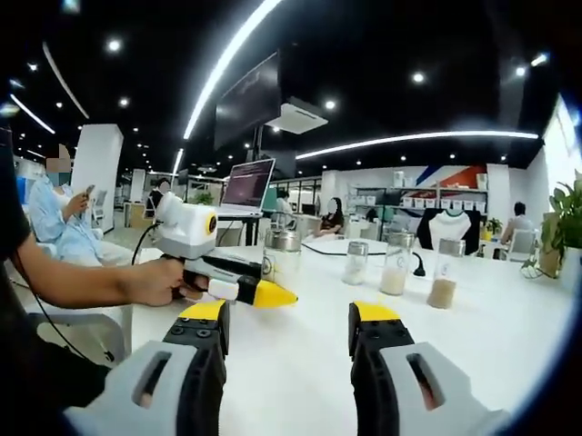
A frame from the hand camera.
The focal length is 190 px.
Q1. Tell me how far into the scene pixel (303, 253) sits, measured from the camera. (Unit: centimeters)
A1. That's 64.5 centimeters.

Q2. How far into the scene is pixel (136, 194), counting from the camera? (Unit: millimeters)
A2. Estimated at 4818 millimeters.

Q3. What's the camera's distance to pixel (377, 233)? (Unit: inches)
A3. 151.6 inches.

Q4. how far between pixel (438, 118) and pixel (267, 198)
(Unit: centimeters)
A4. Roughly 350.0 centimeters.

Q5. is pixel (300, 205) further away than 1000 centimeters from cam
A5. no

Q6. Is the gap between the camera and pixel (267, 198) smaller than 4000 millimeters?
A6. yes

